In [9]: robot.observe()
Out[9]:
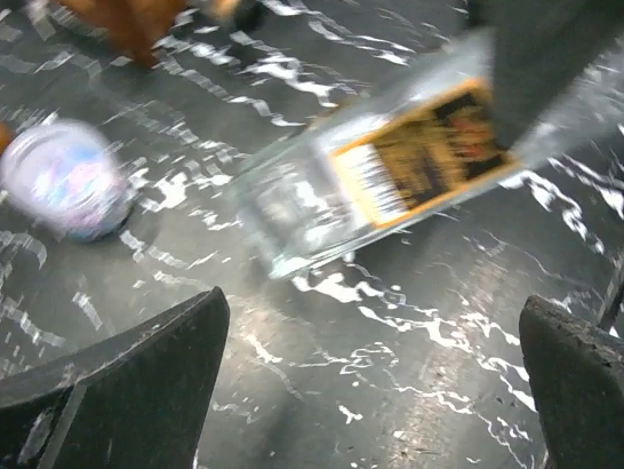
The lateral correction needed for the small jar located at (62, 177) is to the left.
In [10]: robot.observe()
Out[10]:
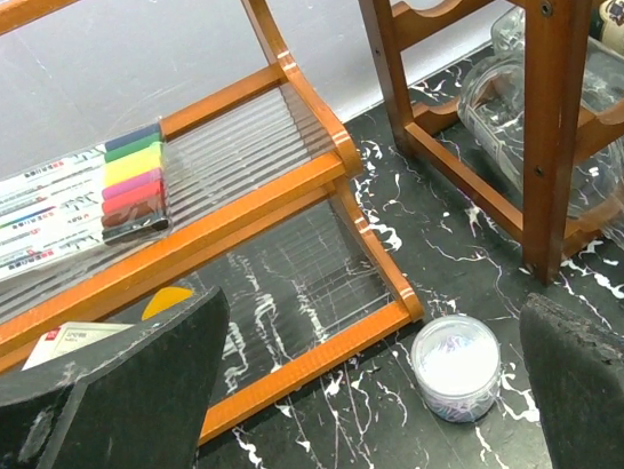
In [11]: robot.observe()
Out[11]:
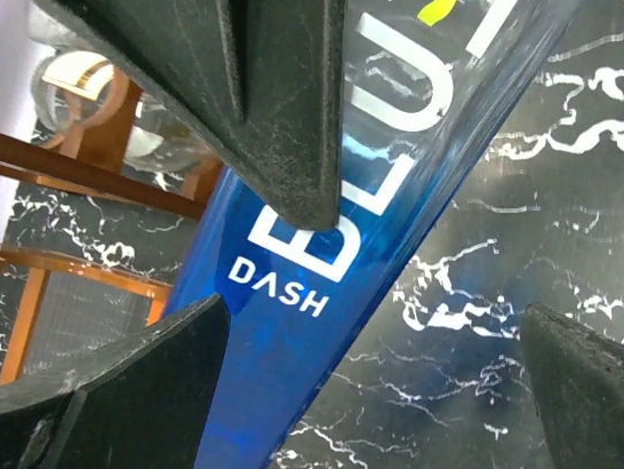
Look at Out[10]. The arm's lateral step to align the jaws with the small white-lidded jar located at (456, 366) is 5 cm right.
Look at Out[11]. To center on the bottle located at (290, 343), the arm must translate left.
